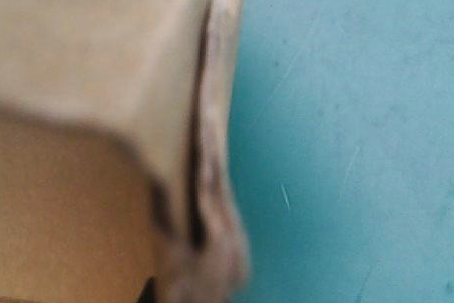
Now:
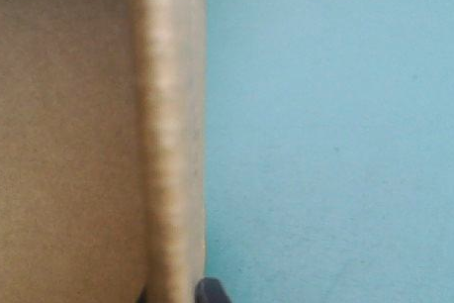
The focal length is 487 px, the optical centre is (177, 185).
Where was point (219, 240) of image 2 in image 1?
[268, 58]
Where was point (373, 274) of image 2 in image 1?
out of view
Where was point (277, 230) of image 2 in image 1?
[383, 24]
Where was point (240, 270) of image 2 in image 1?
[311, 111]
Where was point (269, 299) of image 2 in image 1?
[367, 158]
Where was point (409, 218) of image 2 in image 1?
out of view
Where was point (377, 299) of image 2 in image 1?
out of view
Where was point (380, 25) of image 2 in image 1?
out of view
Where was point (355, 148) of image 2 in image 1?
out of view
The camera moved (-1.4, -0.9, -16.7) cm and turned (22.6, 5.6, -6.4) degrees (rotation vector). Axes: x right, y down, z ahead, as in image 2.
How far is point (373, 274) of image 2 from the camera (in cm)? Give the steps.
Match in image 1: out of view, so can't triangulate
Depth ≈ 35.8 cm
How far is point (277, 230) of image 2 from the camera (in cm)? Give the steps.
Match in image 1: (383, 24)
Lens distortion: small
Corrected for the turn = (383, 24) rotated by (-22.6, -5.6, 6.4) degrees = (327, 243)
Parallax in x = 327 − 277 = 50 px
Pixels from centre = 327 − 177 = 150 px
Depth = (focal length × move right − pixels from centre × move ahead) ÷ parallax = (487 × (-1.4) − 150 × (-16.7)) ÷ 50 = (-681.8 − (-2505)) ÷ 50 = 1823.2 ÷ 50 = 36.5 cm
